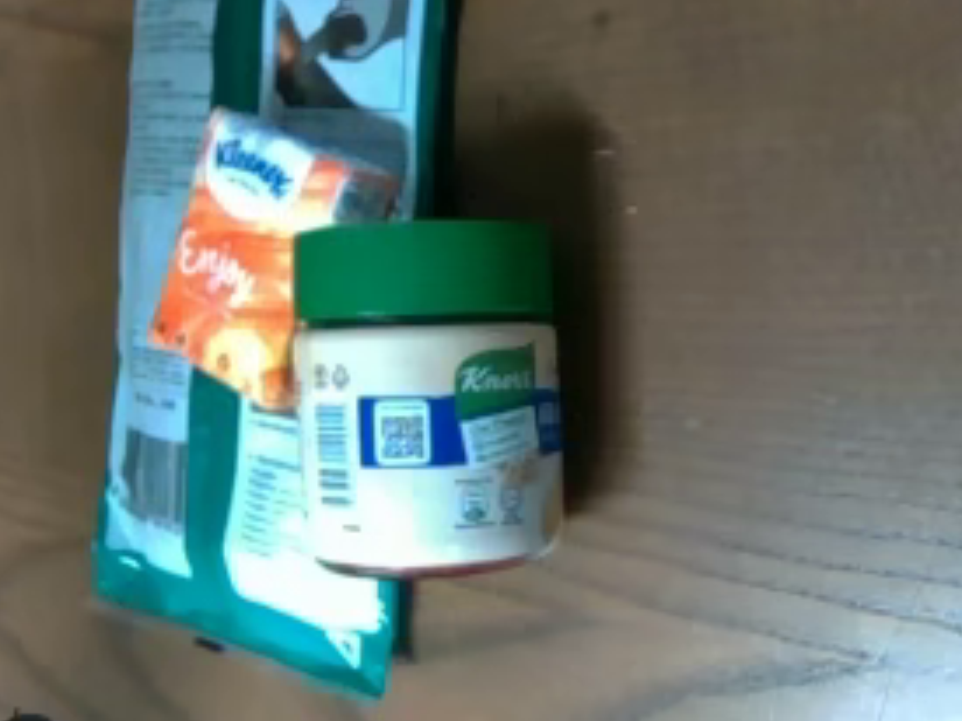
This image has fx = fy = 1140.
### Let me know whether the jar exceeds 10 cm in width. Write 1 for yes and 0 for no.
0

### Estimate depth: the jar. Tell me briefly.
Somewhere near 26.4 cm.

